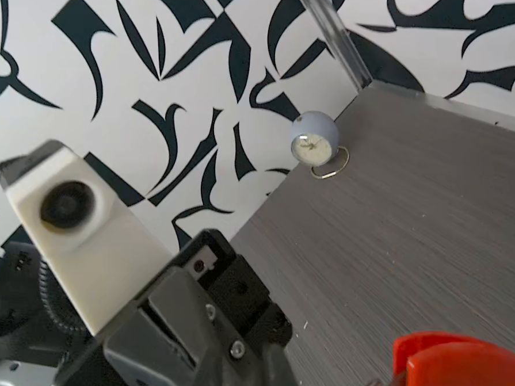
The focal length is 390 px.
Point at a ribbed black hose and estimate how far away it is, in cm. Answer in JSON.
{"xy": [58, 314], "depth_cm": 22.3}
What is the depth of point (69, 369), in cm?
16.6
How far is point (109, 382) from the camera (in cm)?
16.7
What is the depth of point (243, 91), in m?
0.745
